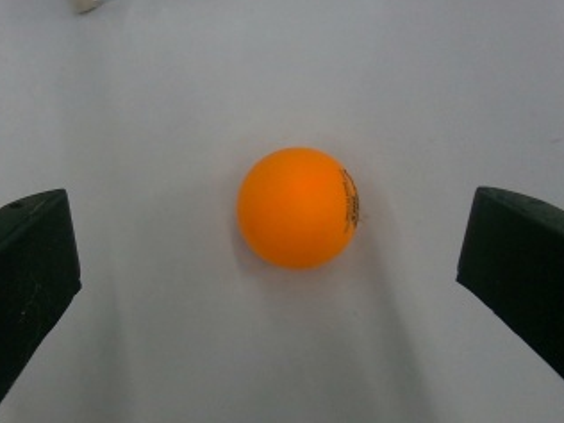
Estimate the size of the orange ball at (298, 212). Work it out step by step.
Physical size ≈ 3.8 cm
Endpoints: (298, 149), (298, 268)
Size in pixels = 268 − 149 = 119 px
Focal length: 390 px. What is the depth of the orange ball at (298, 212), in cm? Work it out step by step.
Distance from the camera = focal length × physical size ÷ size in pixels = 390 × 3.8 ÷ 119 = 12.5 cm
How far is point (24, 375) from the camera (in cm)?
14.6
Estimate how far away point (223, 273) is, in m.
0.15
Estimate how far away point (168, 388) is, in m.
0.14
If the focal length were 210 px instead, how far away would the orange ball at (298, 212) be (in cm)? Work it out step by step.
Distance from the camera = focal length × physical size ÷ size in pixels = 210 × 3.8 ÷ 119 = 6.7 cm
